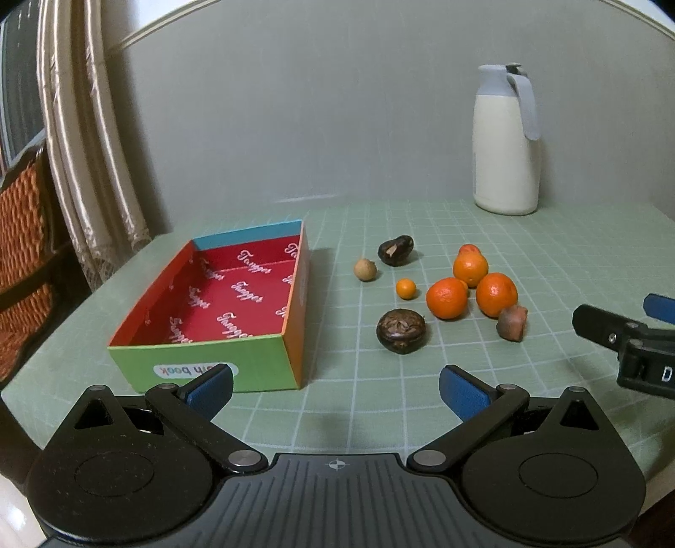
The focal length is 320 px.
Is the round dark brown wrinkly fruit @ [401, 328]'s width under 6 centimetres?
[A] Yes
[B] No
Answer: A
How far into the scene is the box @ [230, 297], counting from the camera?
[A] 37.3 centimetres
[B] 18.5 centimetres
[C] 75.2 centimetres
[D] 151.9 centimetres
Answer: A
